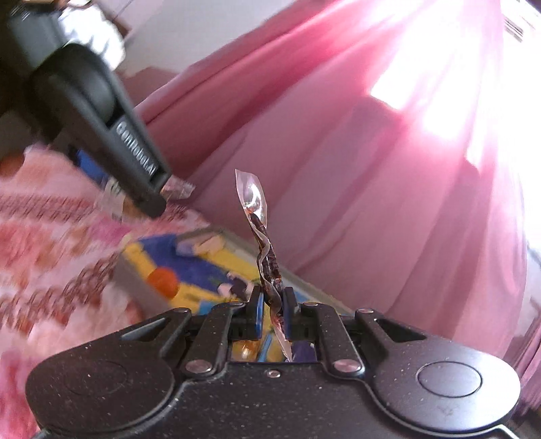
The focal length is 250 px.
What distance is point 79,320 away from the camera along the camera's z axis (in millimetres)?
194

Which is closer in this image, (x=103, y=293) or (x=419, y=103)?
(x=103, y=293)

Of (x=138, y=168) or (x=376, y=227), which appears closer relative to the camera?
(x=138, y=168)

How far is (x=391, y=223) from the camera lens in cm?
54.4

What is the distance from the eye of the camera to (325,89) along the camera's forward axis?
1.683 ft

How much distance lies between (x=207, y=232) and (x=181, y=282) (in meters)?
0.138

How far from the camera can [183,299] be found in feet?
0.927

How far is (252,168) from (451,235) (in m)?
0.531

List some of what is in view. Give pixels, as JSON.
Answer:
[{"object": "dark snack sachet", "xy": [262, 243]}]

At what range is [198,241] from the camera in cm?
40.8

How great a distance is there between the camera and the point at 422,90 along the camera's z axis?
0.516 m

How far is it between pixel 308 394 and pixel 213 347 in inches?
1.19

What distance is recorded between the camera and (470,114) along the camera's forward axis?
1.502ft

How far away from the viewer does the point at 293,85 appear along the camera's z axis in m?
0.508

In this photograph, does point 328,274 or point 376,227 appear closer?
point 376,227

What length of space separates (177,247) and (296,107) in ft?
1.308

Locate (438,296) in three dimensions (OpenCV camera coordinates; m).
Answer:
(0.415, 0.160, 0.525)

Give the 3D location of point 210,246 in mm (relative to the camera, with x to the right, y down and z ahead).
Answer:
(-110, 22, 433)
